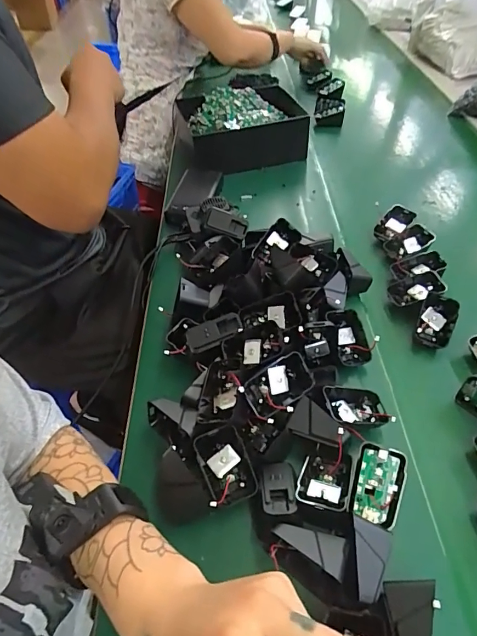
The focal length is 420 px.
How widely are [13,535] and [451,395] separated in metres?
0.453

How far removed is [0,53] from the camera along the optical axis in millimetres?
418

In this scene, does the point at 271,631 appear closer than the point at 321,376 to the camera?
Yes

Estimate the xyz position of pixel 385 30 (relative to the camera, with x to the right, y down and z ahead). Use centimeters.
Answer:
(57.4, -111.4, 168.4)

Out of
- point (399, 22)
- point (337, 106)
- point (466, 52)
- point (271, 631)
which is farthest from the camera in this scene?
point (399, 22)

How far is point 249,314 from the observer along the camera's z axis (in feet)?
1.683

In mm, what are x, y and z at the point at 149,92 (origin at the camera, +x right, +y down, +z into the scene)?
(-253, -641, 1244)

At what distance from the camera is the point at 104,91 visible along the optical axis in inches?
24.99

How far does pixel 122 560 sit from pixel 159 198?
50.93 inches

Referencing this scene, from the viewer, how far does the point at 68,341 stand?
644 millimetres

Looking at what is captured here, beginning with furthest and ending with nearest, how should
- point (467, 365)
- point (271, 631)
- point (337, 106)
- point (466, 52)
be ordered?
1. point (466, 52)
2. point (337, 106)
3. point (467, 365)
4. point (271, 631)

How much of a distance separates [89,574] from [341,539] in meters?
0.199

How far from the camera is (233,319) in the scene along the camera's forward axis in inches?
19.50

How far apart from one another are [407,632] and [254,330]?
0.296 m

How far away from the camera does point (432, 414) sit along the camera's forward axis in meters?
0.479

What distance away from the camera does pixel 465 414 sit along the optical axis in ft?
1.547

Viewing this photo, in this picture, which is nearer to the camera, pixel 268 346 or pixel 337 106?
pixel 268 346

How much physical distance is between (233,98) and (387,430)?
2.420ft

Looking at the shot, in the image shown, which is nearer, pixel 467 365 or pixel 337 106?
pixel 467 365

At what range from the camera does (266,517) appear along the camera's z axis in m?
0.358

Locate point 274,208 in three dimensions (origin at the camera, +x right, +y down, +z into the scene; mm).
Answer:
(67, -196, 775)

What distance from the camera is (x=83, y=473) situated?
0.327m

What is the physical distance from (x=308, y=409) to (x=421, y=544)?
0.513 feet
